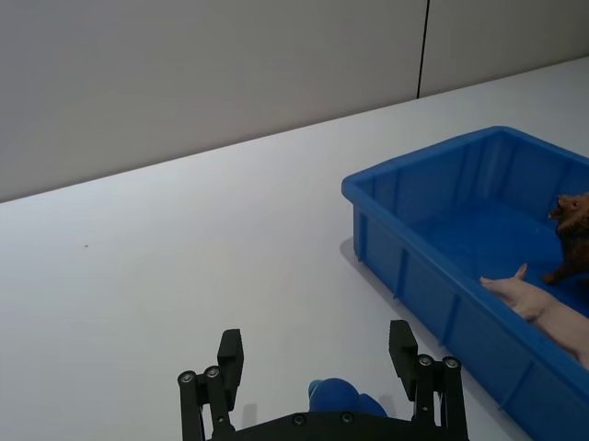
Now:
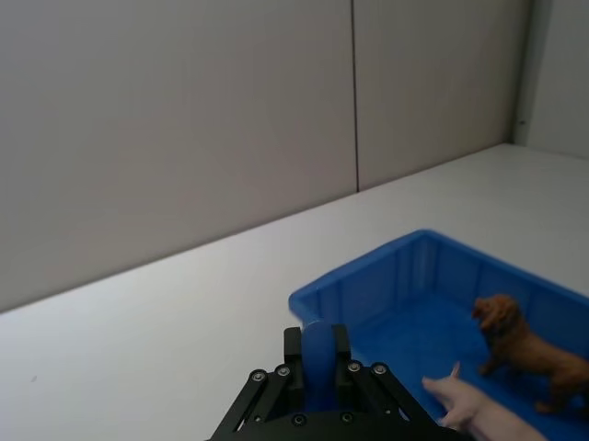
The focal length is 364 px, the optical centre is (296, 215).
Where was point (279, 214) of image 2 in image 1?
[330, 115]
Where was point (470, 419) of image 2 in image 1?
[535, 318]
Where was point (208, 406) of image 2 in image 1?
[251, 284]
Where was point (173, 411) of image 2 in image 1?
[217, 285]
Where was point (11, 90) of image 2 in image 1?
out of view
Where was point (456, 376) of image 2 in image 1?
[521, 277]
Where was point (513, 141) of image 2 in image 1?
out of view
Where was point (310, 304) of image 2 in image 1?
[364, 189]
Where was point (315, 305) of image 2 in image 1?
[370, 192]
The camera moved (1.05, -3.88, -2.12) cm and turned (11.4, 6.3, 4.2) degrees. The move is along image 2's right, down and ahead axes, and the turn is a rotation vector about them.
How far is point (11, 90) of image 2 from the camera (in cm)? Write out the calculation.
In image 1: out of view, so can't triangulate
Estimated depth: about 35.4 cm
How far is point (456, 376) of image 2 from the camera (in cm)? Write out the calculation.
In image 1: (521, 277)
Lens distortion: small
Without the rotation = (521, 277) rotated by (-11.4, -6.3, -4.2) degrees = (485, 333)
Shift in y = 333 - 376 = -43 px
Pixels from centre = 333 - 215 = 118 px
Depth = (focal length * move down - pixels from centre * move ahead) / shift = (364 * (-3.88) - 118 * (-2.12)) / (-43) = (-1412.32 - (-250.16)) / (-43) = -1162.16 / (-43) = 27.0 cm
